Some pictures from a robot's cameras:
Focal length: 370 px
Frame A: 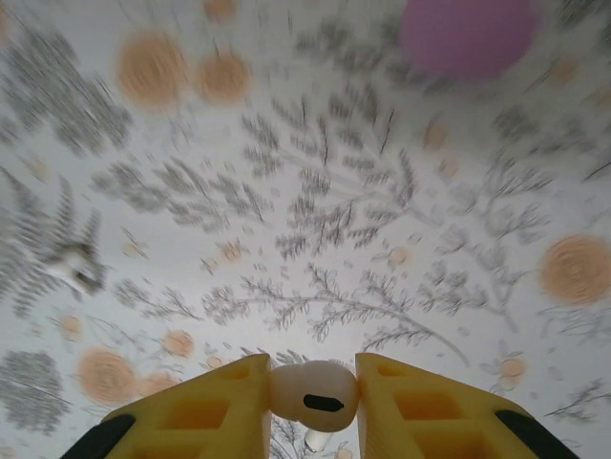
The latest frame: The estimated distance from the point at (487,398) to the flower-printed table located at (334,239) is 14.9 cm.
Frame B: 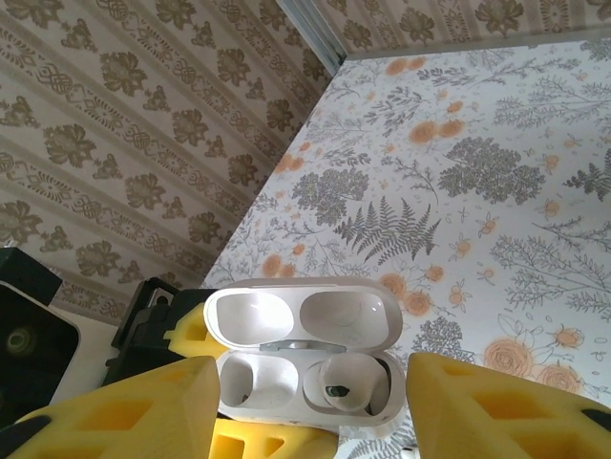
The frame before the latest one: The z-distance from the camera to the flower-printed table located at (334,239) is 21.3 cm.
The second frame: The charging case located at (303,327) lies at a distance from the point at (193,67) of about 66.3 cm.
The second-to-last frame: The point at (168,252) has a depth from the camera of 22.4 cm.
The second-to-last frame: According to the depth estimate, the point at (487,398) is 6.7 cm from the camera.
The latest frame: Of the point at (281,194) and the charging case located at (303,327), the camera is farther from the point at (281,194).
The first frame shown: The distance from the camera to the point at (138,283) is 23.0 cm.
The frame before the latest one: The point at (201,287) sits 22.6 cm from the camera.
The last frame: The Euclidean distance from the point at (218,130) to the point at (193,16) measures 19.6 cm.
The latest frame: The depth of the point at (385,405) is 10.1 cm.
